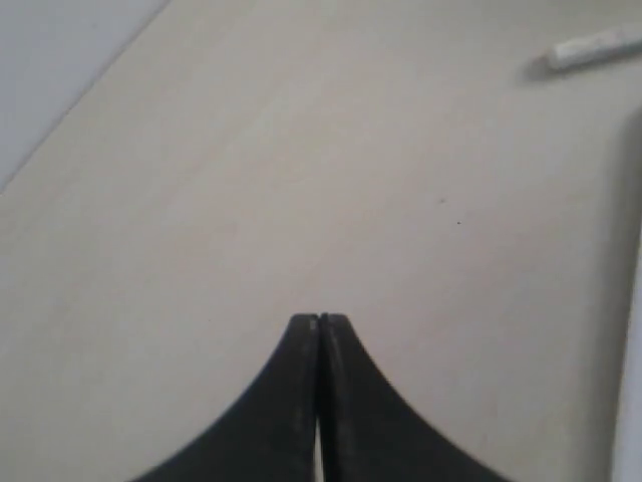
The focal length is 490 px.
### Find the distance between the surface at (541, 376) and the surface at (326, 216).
About 16 centimetres

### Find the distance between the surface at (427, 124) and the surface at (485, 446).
About 20 centimetres

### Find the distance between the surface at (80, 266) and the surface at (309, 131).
About 21 centimetres

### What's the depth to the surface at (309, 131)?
About 33 centimetres

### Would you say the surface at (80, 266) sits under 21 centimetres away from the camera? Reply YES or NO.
NO

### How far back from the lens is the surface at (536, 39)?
About 29 centimetres

